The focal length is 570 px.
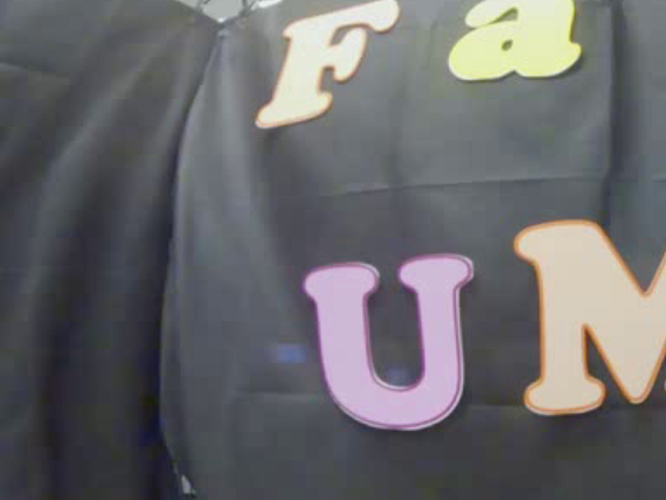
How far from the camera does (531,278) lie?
2.770 feet

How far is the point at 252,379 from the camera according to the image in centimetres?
107.6

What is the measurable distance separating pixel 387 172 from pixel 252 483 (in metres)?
0.70

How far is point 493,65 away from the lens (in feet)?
3.27

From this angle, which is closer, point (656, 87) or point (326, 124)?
point (656, 87)

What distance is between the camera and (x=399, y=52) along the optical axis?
111.8 cm

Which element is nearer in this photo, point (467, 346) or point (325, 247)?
point (467, 346)

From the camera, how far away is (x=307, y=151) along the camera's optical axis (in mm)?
1156

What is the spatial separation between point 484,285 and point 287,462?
1.694 ft

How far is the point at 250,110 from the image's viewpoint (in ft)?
4.19

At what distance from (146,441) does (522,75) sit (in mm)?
1057

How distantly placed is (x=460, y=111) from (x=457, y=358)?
49.9cm

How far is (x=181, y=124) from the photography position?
52.07 inches

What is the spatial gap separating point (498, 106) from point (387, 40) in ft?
1.13

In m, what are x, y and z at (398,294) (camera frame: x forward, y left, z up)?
(0.962, -0.111, -0.086)

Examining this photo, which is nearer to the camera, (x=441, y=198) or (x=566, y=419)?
(x=566, y=419)

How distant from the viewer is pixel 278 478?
3.295 ft

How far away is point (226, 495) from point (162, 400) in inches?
10.45

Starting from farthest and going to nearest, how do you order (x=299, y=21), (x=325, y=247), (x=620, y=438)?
(x=299, y=21) > (x=325, y=247) > (x=620, y=438)

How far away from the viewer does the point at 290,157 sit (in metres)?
1.18

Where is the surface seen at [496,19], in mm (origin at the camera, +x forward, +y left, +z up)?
(1033, -254, 531)

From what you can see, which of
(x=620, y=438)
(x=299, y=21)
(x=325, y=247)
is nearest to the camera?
(x=620, y=438)

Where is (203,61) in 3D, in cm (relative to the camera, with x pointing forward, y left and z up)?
(139.7, 40.0, 55.8)
